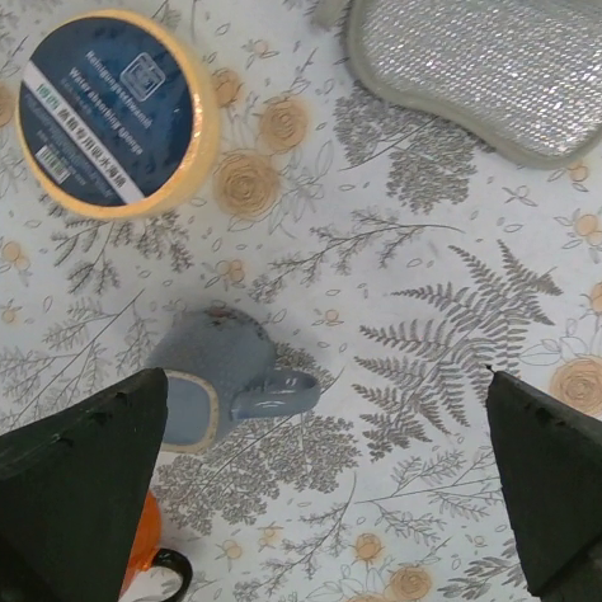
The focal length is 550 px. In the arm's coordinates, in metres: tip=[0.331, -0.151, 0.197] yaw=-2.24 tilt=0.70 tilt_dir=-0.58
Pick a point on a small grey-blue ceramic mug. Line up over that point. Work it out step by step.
Small grey-blue ceramic mug: at (229, 386)
Going straight down, the gripper lands at: (350, 289)
Gap right in the picture: about -0.056 m
Gap up in the picture: about -0.038 m
Picture right, in the arm's axes = (cos(yaw), sin(yaw)) = (cos(-2.24), sin(-2.24)) = (-0.620, -0.784)
Picture up, in the arm's axes = (-sin(yaw), cos(yaw)) = (0.784, -0.620)
Move = gap right * picture right + gap up * picture up = -0.056 * (-0.620, -0.784) + (-0.038) * (0.784, -0.620) = (0.005, 0.067) m
Target = tip + move = (0.331, -0.151) + (0.005, 0.067) = (0.336, -0.084) m
Length of the move = sqrt(0.005^2 + 0.067^2) = 0.067 m
Already lined up (within 0.02 m)? 0.067 >= 0.02, so no
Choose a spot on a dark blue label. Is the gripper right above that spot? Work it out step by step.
Dark blue label: at (106, 111)
Going straight down, the gripper lands at: (350, 289)
Gap right in the picture: about -0.127 m
Gap up in the picture: about 0.097 m
Picture right, in the arm's axes = (cos(yaw), sin(yaw)) = (cos(-2.24), sin(-2.24)) = (-0.620, -0.784)
Picture up, in the arm's axes = (-sin(yaw), cos(yaw)) = (0.784, -0.620)
Move = gap right * picture right + gap up * picture up = -0.127 * (-0.620, -0.784) + 0.097 * (0.784, -0.620) = (0.155, 0.039) m
Target = tip + move = (0.331, -0.151) + (0.155, 0.039) = (0.486, -0.112) m
Length of the move = sqrt(0.155^2 + 0.039^2) = 0.160 m
Lined up (within 0.02 m)? 0.160 >= 0.02, so no
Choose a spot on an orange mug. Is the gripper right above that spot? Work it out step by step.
Orange mug: at (151, 555)
Going straight down, the gripper lands at: (350, 289)
Gap right in the picture: about -0.129 m
Gap up in the picture: about -0.177 m
Picture right, in the arm's axes = (cos(yaw), sin(yaw)) = (cos(-2.24), sin(-2.24)) = (-0.620, -0.784)
Picture up, in the arm's axes = (-sin(yaw), cos(yaw)) = (0.784, -0.620)
Move = gap right * picture right + gap up * picture up = -0.129 * (-0.620, -0.784) + (-0.177) * (0.784, -0.620) = (-0.059, 0.211) m
Target = tip + move = (0.331, -0.151) + (-0.059, 0.211) = (0.272, 0.060) m
Length of the move = sqrt((-0.059)^2 + 0.211^2) = 0.219 m
Lined up (within 0.02 m)? 0.219 >= 0.02, so no
